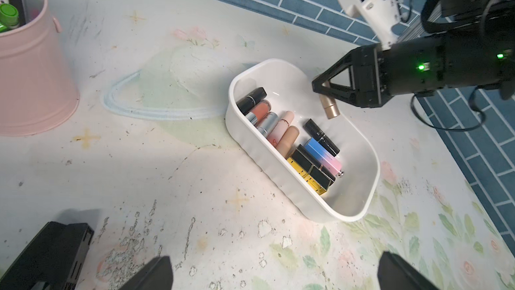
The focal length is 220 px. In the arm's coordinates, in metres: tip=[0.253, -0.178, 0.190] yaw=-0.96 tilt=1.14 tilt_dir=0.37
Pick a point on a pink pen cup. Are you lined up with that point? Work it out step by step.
Pink pen cup: pixel (15, 74)
Where the gripper would land if it went straight down: (192, 283)
Offset right in the picture ≈ -0.180 m
Offset up in the picture ≈ 0.126 m
Picture right, in the arm's axes = (cos(yaw), sin(yaw)) = (cos(-0.96), sin(-0.96)) = (0.574, -0.819)
Picture up, in the arm's axes = (-sin(yaw), cos(yaw)) = (0.819, 0.574)
Move = offset right × picture right + offset up × picture up = -0.180 × (0.574, -0.819) + 0.126 × (0.819, 0.574) = (0.000, 0.220) m
New position = tip + move = (0.253, -0.178) + (0.000, 0.220) = (0.253, 0.042) m
Distance to move = √(0.000² + 0.220²) = 0.220 m
Lined up (within 0.02 m)? 0.220 ≥ 0.02, so no
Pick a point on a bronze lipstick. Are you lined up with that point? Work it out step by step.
Bronze lipstick: pixel (330, 109)
Where the gripper would land if it went straight down: (192, 283)
Offset right in the picture ≈ 0.134 m
Offset up in the picture ≈ 0.197 m
Picture right, in the arm's axes = (cos(yaw), sin(yaw)) = (cos(-0.96), sin(-0.96)) = (0.574, -0.819)
Picture up, in the arm's axes = (-sin(yaw), cos(yaw)) = (0.819, 0.574)
Move = offset right × picture right + offset up × picture up = 0.134 × (0.574, -0.819) + 0.197 × (0.819, 0.574) = (0.238, 0.003) m
New position = tip + move = (0.253, -0.178) + (0.238, 0.003) = (0.491, -0.175) m
Distance to move = √(0.238² + 0.003²) = 0.238 m
Lined up (within 0.02 m)? 0.238 ≥ 0.02, so no
